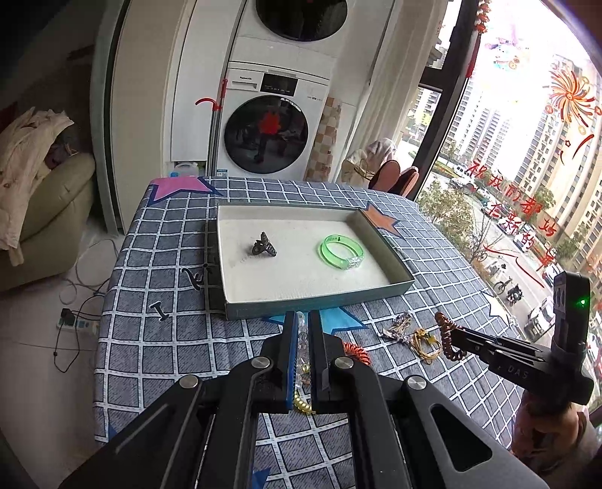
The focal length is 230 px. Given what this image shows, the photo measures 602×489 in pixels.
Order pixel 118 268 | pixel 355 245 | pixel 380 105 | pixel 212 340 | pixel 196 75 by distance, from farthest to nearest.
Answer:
pixel 380 105 → pixel 196 75 → pixel 355 245 → pixel 118 268 → pixel 212 340

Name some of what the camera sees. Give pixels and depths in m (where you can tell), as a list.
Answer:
- clear crystal bead bracelet (302, 335)
- tray (320, 303): 0.290 m

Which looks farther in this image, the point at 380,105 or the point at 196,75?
the point at 380,105

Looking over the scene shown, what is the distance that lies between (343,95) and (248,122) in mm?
675

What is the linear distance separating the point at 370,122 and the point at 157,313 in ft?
4.58

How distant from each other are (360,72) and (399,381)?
1.71m

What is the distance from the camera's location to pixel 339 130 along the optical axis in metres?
1.42

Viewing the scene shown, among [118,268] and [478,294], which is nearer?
[118,268]

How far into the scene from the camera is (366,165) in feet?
3.64

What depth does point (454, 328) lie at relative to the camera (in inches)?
7.59

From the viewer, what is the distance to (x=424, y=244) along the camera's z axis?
1.709 ft

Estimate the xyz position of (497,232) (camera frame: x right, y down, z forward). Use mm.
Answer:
(941, -122, 836)

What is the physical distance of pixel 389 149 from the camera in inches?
41.20

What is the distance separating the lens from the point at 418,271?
16.84 inches

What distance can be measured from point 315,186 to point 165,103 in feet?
2.46

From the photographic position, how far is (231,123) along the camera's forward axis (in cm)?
107.6

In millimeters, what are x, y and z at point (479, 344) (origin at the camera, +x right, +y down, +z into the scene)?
(170, 85, 165)

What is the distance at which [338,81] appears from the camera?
3.839 ft
